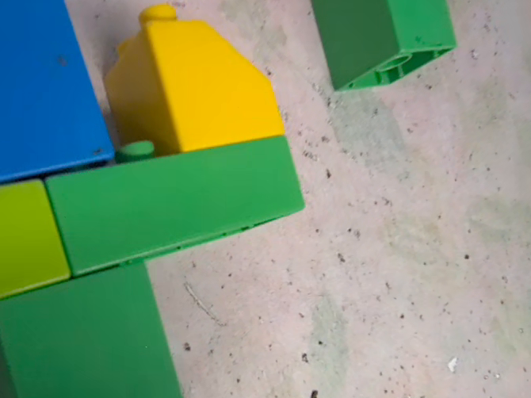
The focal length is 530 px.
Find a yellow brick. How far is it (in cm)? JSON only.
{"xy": [190, 97], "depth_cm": 12.5}
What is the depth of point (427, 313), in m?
0.210
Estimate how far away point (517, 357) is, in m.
0.241
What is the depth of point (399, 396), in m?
0.196
